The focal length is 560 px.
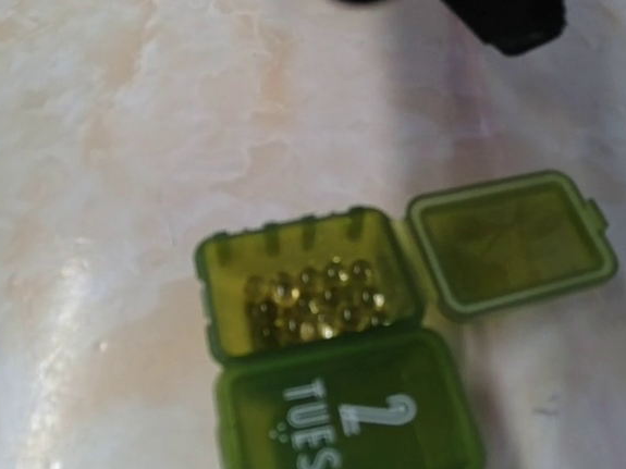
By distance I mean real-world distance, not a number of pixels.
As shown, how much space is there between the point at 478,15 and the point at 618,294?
0.074 meters

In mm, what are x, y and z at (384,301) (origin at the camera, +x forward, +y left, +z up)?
(104, -14, -13)

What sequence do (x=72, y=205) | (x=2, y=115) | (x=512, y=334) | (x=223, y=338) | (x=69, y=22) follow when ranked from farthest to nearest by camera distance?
(x=69, y=22) > (x=2, y=115) > (x=72, y=205) > (x=512, y=334) > (x=223, y=338)

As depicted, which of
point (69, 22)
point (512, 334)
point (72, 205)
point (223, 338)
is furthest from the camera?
point (69, 22)

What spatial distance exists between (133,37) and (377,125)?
9.2cm

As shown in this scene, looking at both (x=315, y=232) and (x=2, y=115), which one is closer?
(x=315, y=232)

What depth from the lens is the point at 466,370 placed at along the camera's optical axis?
0.377ft

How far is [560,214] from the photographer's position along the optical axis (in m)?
0.113

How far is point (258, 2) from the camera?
19.1 cm

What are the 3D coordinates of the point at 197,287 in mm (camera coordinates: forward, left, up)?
(126, 27, -12)

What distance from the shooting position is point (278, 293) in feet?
0.349

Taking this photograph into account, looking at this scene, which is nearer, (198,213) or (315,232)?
(315,232)

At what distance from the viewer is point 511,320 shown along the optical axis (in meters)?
0.121

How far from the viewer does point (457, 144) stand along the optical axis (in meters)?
0.152

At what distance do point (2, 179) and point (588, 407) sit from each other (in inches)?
6.34

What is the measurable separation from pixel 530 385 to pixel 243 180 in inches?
3.38

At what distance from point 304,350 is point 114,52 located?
0.439 feet

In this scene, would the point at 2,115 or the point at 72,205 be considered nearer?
the point at 72,205

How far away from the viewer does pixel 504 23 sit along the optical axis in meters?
0.118

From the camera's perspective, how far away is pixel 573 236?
0.110 m

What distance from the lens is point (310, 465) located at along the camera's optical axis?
81 mm

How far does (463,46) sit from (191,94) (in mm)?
90

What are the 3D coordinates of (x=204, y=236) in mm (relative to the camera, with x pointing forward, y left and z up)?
(134, 27, -1)
